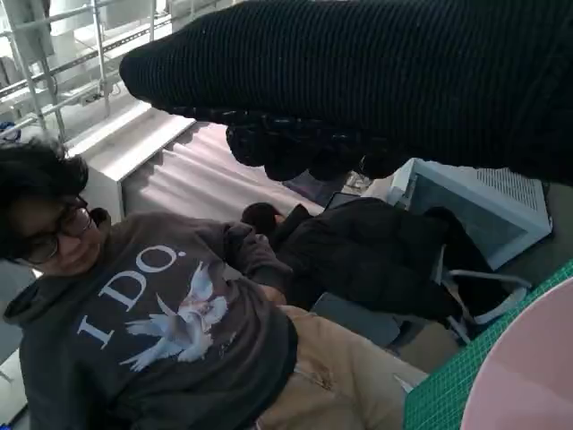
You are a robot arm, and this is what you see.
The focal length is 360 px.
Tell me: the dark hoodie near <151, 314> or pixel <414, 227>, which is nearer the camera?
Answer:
Should be the dark hoodie near <151, 314>.
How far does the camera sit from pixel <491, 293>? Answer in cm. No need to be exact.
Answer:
The depth is 147 cm.
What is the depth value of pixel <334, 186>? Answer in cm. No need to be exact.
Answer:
Maybe 210 cm.
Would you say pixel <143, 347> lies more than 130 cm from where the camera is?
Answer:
no
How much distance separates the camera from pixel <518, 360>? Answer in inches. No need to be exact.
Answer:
Close to 9 in.
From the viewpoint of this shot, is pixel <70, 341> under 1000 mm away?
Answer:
yes
